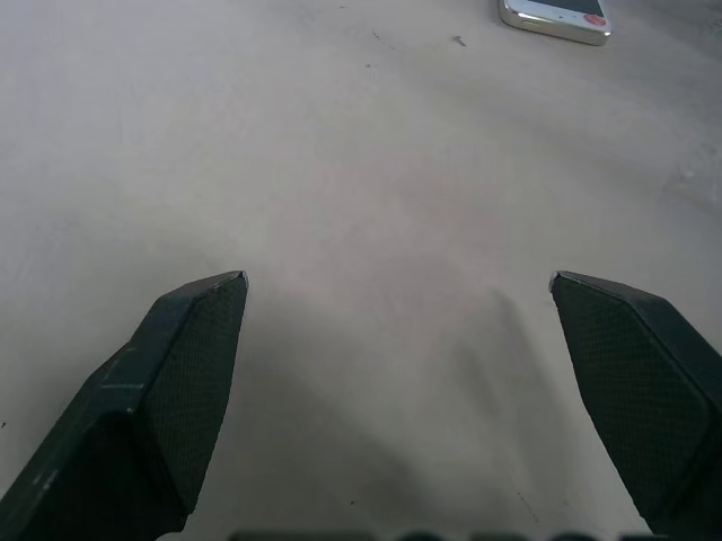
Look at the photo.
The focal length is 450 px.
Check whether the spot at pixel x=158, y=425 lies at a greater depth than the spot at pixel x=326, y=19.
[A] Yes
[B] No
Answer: B
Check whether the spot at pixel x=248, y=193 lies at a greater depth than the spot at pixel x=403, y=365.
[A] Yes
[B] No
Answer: A
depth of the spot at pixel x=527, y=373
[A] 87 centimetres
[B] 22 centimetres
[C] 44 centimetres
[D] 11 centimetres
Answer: D
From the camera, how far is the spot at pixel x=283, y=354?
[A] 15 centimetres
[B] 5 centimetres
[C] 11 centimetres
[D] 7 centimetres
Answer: C
